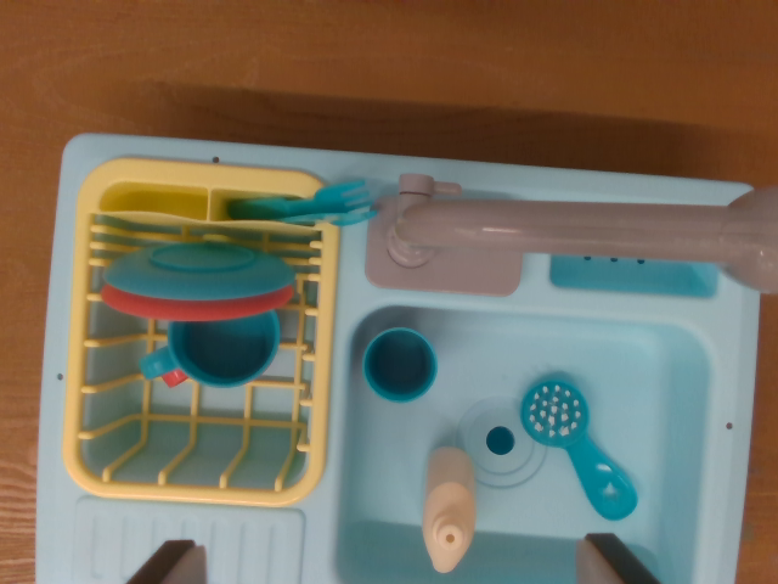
- the drain at pixel column 506, row 456 camera distance: 47.8 cm
- the yellow dish rack width, estimated: 14.1 cm
- distance between the yellow dish rack at pixel column 144, row 438 and the drain at pixel column 506, row 456: 22.9 cm
